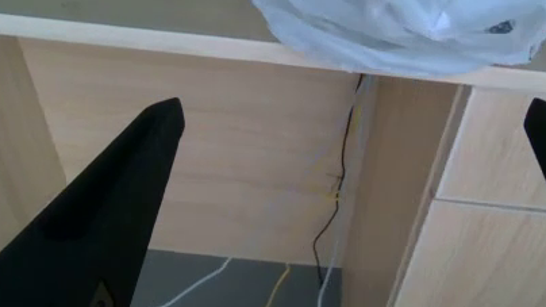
The depth of point 298,18 is 0.300 m.
In camera coordinates, point 47,158 has a depth of 1.087 m.
The segment joining point 498,246 and point 47,158 has a length of 0.992 m.
Point 298,18 and point 315,172 are 0.720 m apart.
Point 498,246 appears at a camera distance of 0.466 m.
Ranking point 137,0 and point 315,172 by depth, the farther comes out as point 315,172.
The actual distance between point 0,121 and point 137,0 is close to 0.673 m.
